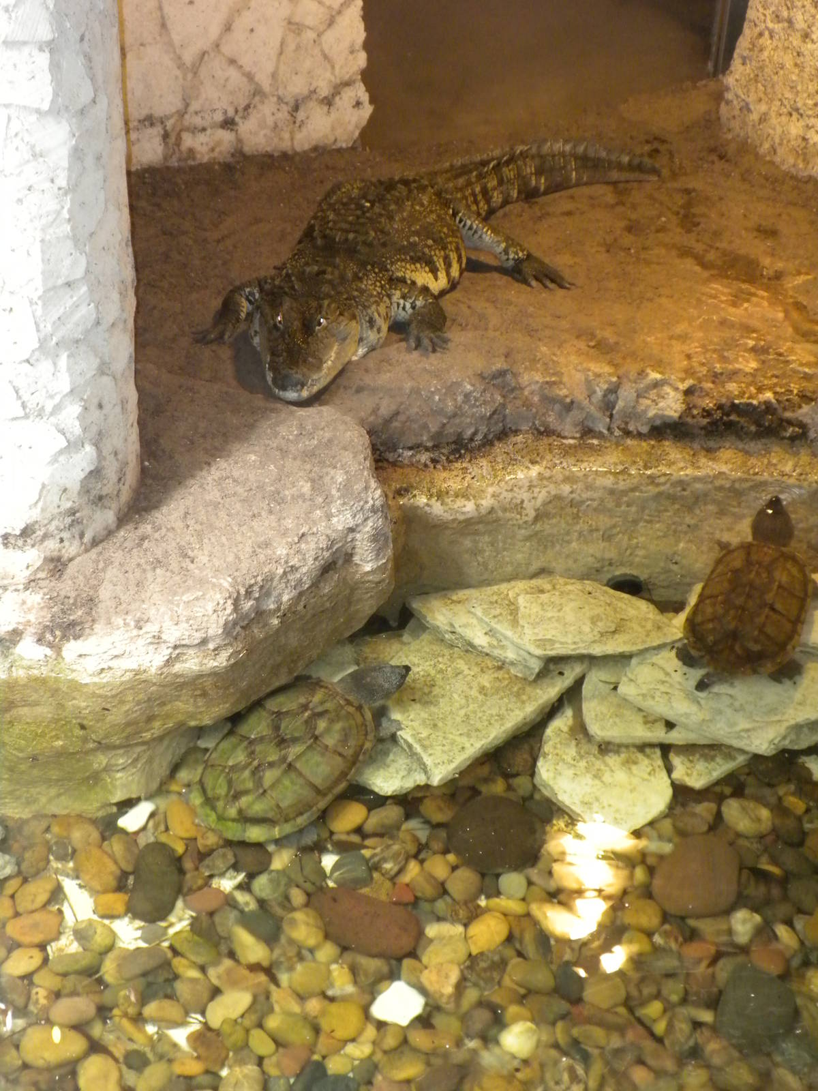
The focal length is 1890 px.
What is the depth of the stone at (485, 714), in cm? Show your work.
Edge pixels: (394, 663), (587, 664)
Actual size ~ 23.4 cm
Size in the image = sqrt((587 - 394)**2 + (664 - 663)**2) = 193 px
Depth = focal length * actual size / size in the image = 1890 * 23.4 / 193 = 229.2 cm
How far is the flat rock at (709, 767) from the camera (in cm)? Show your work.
Edge pixels: (668, 756), (751, 756)
Actual size ~ 10.0 cm
Size in the image = 751 - 668 = 83 px
Depth = focal length * actual size / size in the image = 1890 * 10.0 / 83 = 227.7 cm
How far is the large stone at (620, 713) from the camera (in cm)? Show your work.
Edge pixels: (592, 664), (707, 743)
Actual size ~ 16.9 cm
Size in the image = sqrt((707 - 592)**2 + (743 - 664)**2) = 140 px
Depth = focal length * actual size / size in the image = 1890 * 16.9 / 140 = 228.1 cm
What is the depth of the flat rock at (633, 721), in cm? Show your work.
Edge pixels: (589, 735), (696, 735)
Actual size ~ 13.0 cm
Size in the image = 696 - 589 = 107 px
Depth = focal length * actual size / size in the image = 1890 * 13.0 / 107 = 229.6 cm
